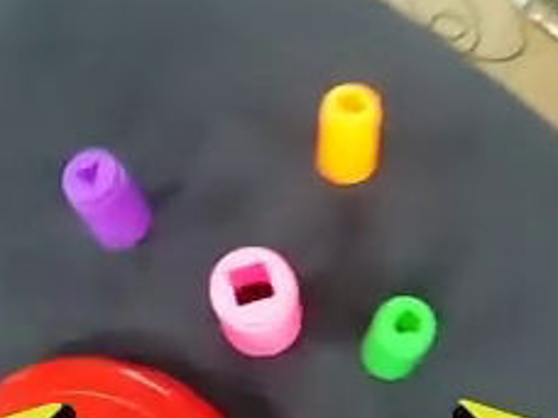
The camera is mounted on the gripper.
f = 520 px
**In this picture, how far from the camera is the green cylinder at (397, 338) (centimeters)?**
20.8 centimeters

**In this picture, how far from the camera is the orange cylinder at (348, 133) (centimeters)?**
25.8 centimeters

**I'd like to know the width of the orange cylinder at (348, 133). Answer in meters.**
0.033 meters

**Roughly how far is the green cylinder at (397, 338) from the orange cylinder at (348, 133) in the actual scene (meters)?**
0.107 meters

